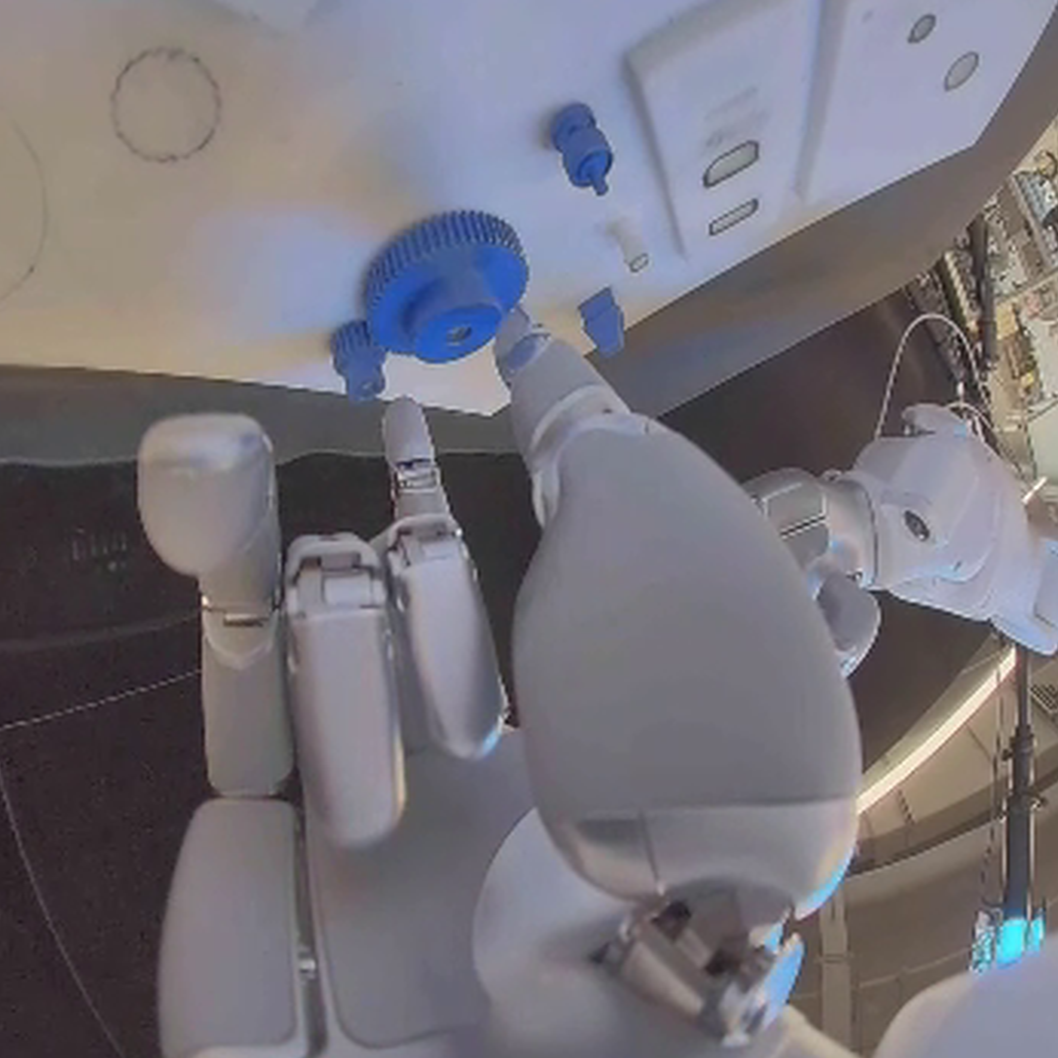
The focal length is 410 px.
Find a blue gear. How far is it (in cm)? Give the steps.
Location: (441, 285)
Edge pixels: (371, 324), (521, 249)
Size in the image = √((521 - 371)² + (324 - 249)²) = 168 px
Actual size ≈ 5.5 cm
Depth = focal length · actual size / size in the image = 410 · 5.5 / 168 = 13.4 cm
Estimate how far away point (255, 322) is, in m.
0.119
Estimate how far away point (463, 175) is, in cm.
10.5
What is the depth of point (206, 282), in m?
0.094
